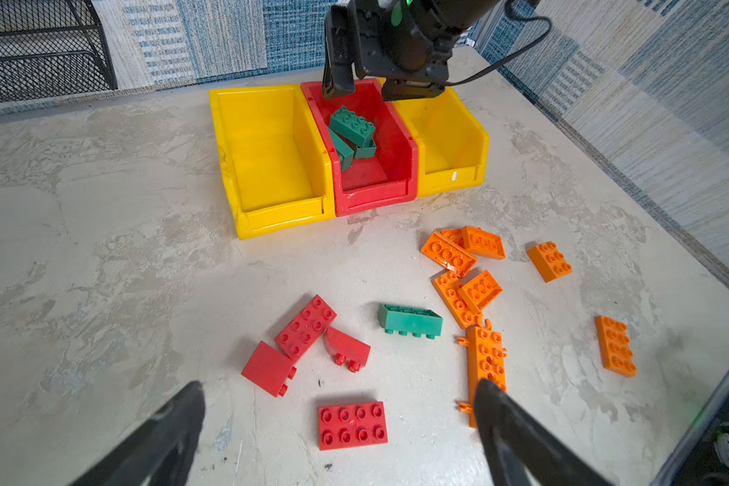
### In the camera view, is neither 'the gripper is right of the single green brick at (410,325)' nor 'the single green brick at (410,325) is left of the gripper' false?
no

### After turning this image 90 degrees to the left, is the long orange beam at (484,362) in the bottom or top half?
top

